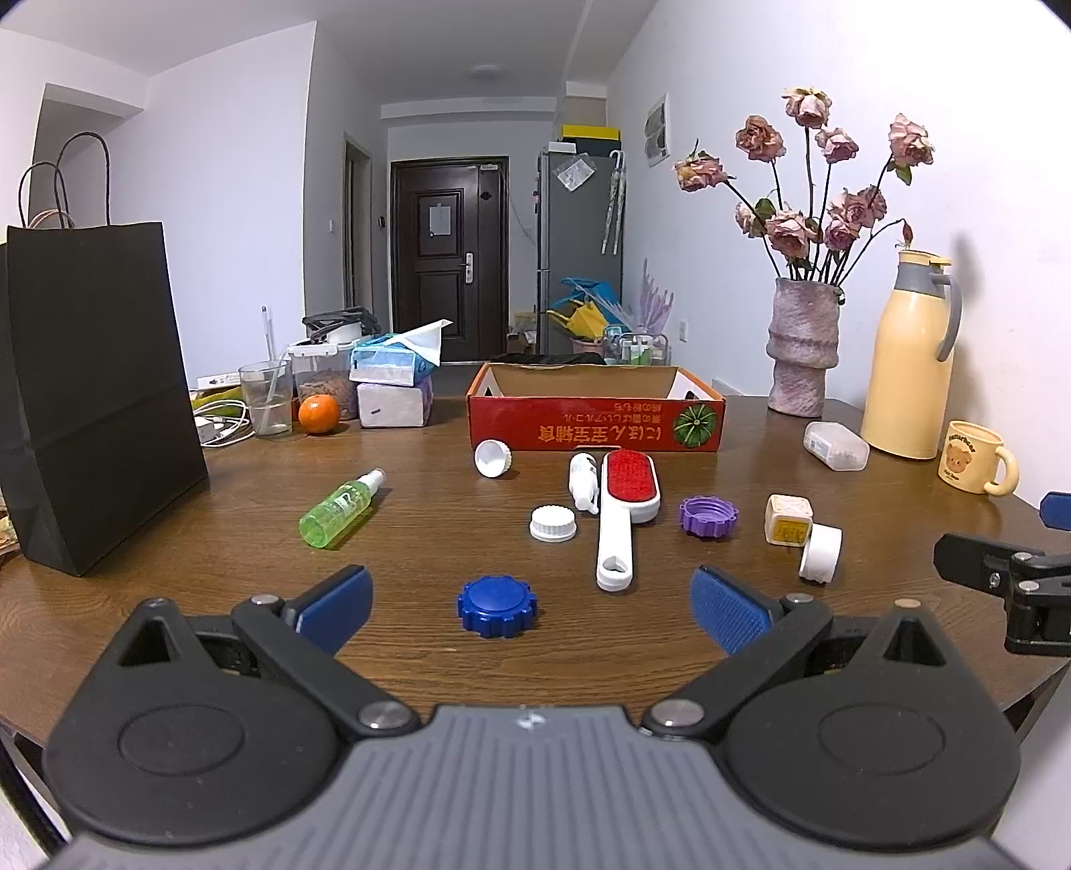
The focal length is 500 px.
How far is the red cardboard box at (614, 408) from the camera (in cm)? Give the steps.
Actual size: about 33.5 cm
Opposite edges: (468, 406), (724, 411)
Size in pixels = sqrt((724 - 468)^2 + (411 - 406)^2) = 256 px
Distance = focal length * actual size / size in pixels = 500 * 33.5 / 256 = 65.4 cm
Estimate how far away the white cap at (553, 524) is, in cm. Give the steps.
Actual size: about 4.1 cm
Opposite edges: (530, 524), (575, 524)
Size in pixels = 575 - 530 = 45 px
Distance = focal length * actual size / size in pixels = 500 * 4.1 / 45 = 45.6 cm
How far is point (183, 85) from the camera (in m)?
2.086
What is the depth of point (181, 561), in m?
0.378
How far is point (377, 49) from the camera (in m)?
2.733
